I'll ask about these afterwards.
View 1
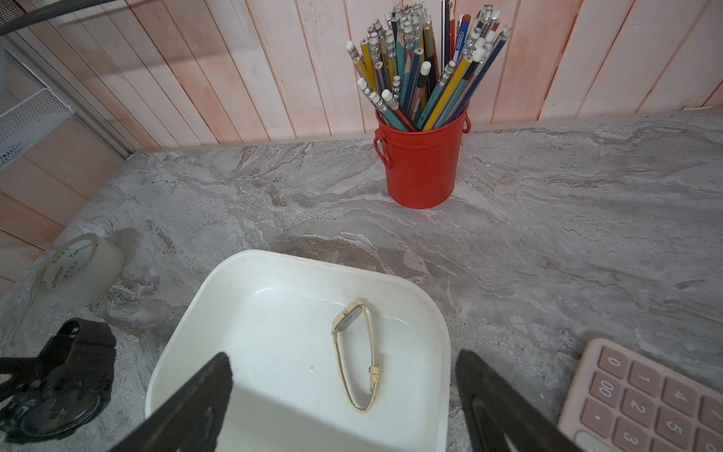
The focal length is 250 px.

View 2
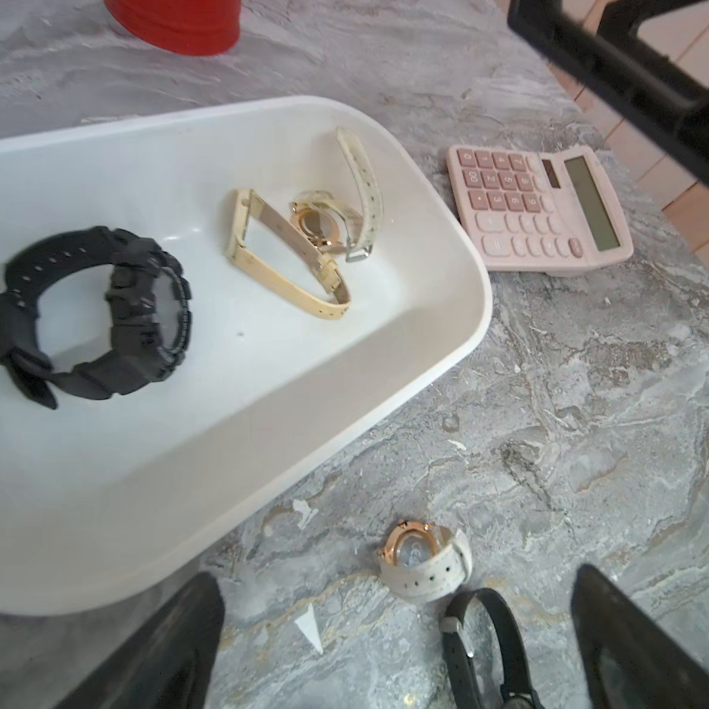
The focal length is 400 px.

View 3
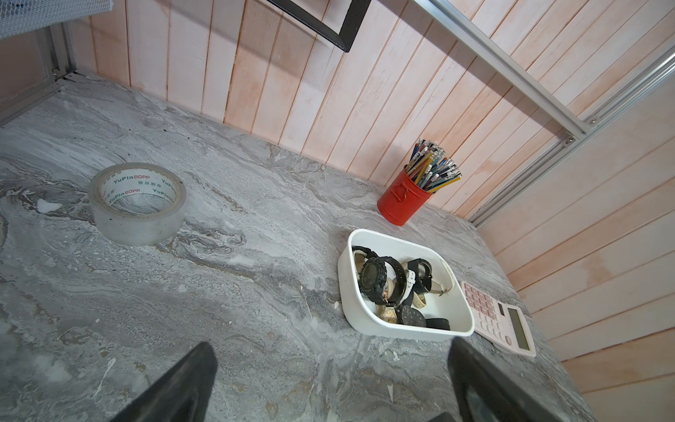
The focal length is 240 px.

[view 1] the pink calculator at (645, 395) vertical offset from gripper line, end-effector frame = Down 0.100 metres.
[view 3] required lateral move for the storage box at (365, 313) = Right.
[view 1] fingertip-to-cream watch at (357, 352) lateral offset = Right 0.009 metres.
